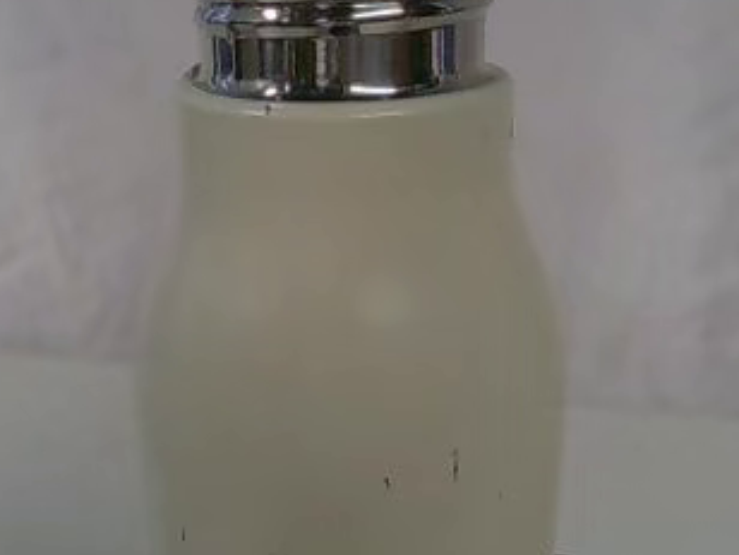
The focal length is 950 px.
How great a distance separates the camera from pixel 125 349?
1.963ft

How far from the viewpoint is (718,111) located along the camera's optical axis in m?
0.485

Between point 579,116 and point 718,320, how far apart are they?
0.134m

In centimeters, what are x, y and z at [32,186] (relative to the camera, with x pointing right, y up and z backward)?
(-20.9, 5.7, -57.5)

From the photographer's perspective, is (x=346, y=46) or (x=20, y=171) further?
(x=20, y=171)

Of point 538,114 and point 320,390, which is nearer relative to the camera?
point 320,390

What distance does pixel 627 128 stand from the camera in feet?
1.627

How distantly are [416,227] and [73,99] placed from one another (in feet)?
1.561

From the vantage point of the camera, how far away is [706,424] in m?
0.455

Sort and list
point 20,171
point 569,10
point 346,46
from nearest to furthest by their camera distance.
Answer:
1. point 346,46
2. point 569,10
3. point 20,171

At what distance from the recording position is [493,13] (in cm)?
49.1

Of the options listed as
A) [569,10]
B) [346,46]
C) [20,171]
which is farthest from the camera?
[20,171]

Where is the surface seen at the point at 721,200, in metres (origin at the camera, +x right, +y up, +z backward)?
(0.181, 0.040, -0.498)

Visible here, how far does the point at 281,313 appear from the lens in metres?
0.122

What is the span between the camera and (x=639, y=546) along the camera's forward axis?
36.3 cm

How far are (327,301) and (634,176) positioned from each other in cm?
41.2

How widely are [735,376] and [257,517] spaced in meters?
0.451

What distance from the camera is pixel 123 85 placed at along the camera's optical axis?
542 mm

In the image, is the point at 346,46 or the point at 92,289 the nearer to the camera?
the point at 346,46

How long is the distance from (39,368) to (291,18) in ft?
1.440

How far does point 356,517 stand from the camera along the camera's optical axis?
127 millimetres

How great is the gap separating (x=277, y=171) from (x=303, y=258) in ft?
0.038

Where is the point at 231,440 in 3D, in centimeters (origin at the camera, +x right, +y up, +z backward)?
(-1.9, -2.2, -12.7)
